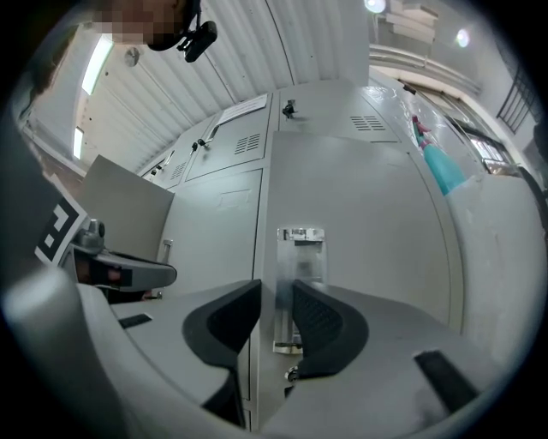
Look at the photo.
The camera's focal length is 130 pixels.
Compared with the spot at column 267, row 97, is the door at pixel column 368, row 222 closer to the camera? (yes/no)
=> Yes.
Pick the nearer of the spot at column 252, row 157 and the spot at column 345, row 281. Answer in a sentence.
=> Of the spot at column 345, row 281 and the spot at column 252, row 157, the one nearer the lens is the spot at column 345, row 281.
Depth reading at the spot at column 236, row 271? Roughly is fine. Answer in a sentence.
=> The camera is separated from the spot at column 236, row 271 by 18 centimetres.
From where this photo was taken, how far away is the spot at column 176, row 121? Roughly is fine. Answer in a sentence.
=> From the viewpoint of this photo, the spot at column 176, row 121 is 127 centimetres away.
